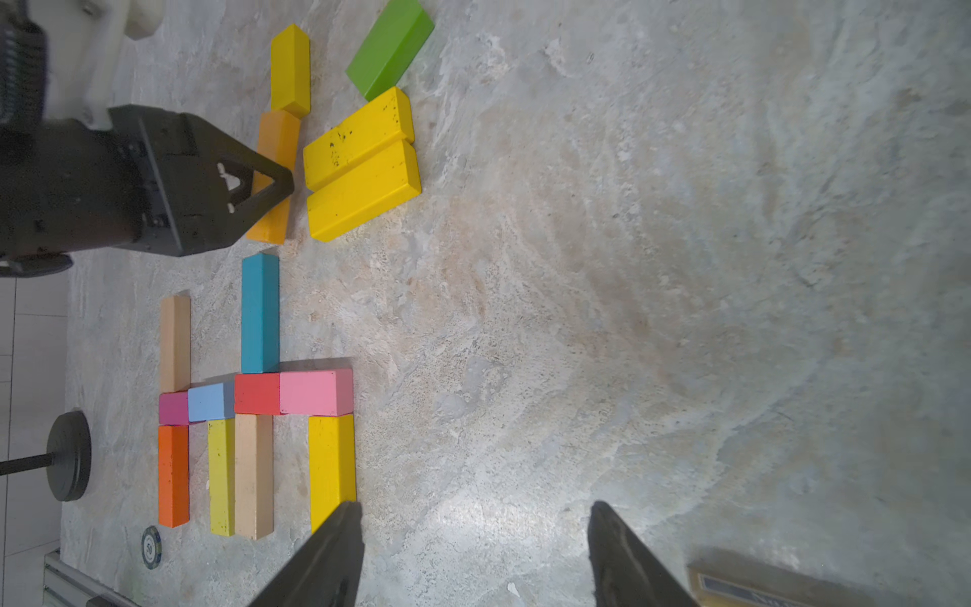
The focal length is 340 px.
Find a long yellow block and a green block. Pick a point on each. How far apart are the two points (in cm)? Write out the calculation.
Long yellow block: at (332, 431), depth ≈ 22.6 cm
Green block: at (402, 28), depth ≈ 21.2 cm
Difference in the image plane ≈ 24.3 cm
Depth difference = 22.6 - 21.2 = 1.4 cm
Straight-line distance = √(difference in the image plane² + depth difference²) = √(24.3² + 1.4²) = 24.3 cm
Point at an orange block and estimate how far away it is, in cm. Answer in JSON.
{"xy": [278, 123], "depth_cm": 26.5}
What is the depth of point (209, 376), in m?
0.329
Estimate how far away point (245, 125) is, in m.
0.320
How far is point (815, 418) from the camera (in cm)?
12.8
